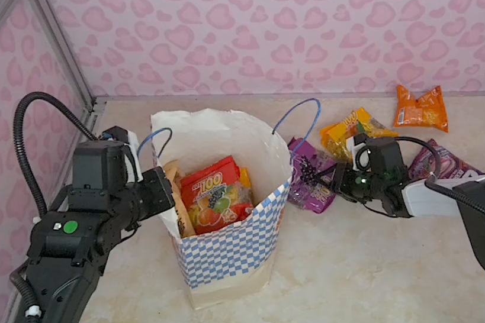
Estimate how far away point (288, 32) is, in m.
1.103
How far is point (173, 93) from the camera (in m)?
1.250
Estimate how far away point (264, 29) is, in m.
1.102
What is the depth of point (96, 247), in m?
0.497
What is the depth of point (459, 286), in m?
0.888
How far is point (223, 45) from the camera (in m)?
1.137
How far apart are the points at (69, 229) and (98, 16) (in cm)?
71.1
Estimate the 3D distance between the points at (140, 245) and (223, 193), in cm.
25.1
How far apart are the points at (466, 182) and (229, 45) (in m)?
0.715
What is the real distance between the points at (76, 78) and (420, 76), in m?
0.925
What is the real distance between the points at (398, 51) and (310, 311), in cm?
68.5
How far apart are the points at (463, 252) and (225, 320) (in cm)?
51.4
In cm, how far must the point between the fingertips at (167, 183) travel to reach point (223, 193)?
12.9
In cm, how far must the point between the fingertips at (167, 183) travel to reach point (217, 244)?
13.6
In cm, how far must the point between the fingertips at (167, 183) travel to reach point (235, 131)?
18.1
